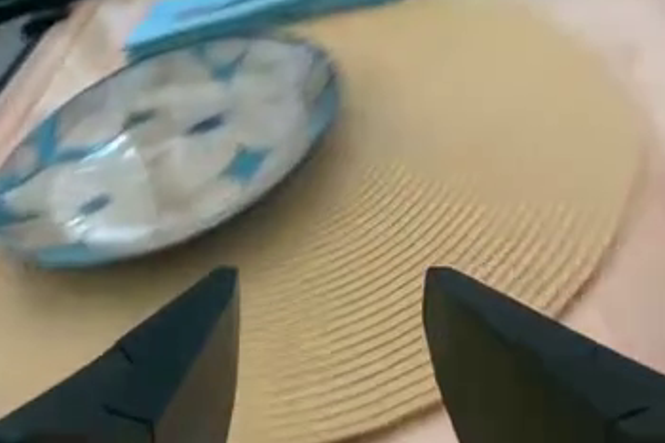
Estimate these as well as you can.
With respect to the gripper tips, the lateral displacement of the placemat at (470, 172) is eight centimetres to the right.
Looking through the camera, the placemat at (470, 172) is about twenty-eight centimetres away.
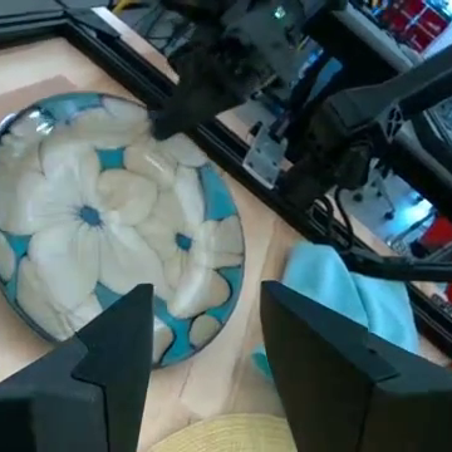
With respect to the gripper tips, the lateral displacement of the dish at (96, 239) is seven centimetres to the left.
Looking through the camera, the dish is about thirty-one centimetres away.
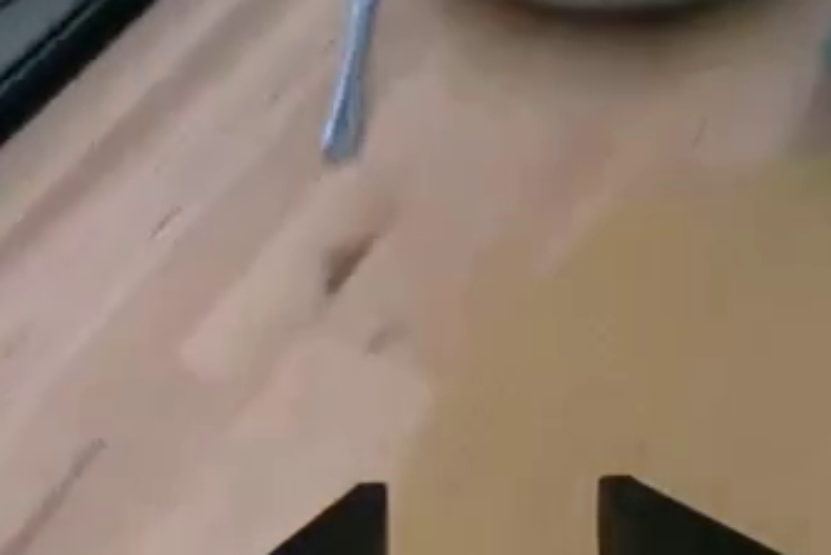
With respect to the gripper tips, the lateral displacement of the silver knife is five centimetres to the left.
Looking through the camera, the silver knife is about thirty-nine centimetres away.
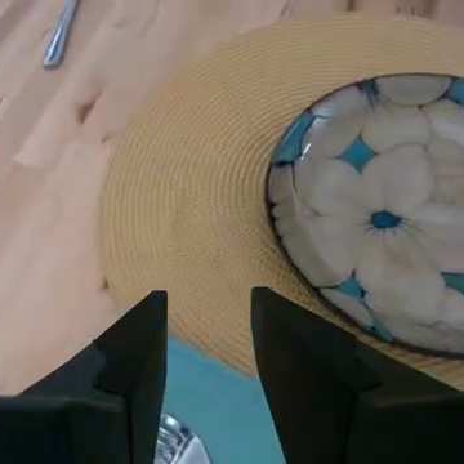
With respect to the gripper tips, the lateral displacement of the dish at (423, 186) is seventeen centimetres to the right.
Looking through the camera, the teal napkin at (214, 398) is about twenty-five centimetres away.
